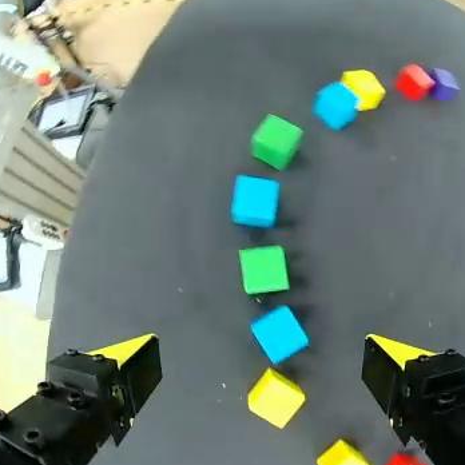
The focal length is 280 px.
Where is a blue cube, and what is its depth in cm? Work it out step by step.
Position in the image: (279, 334)
Edge pixels: (260, 347), (298, 322)
Apparent span = sqrt((298 - 260)**2 + (347 - 322)**2) = 45 px
Actual span ~ 3.1 cm
Distance = focal length * actual span / apparent span = 280 * 3.1 / 45 = 19.3 cm
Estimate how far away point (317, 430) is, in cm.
20.0
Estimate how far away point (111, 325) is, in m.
0.205
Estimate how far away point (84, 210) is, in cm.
22.3
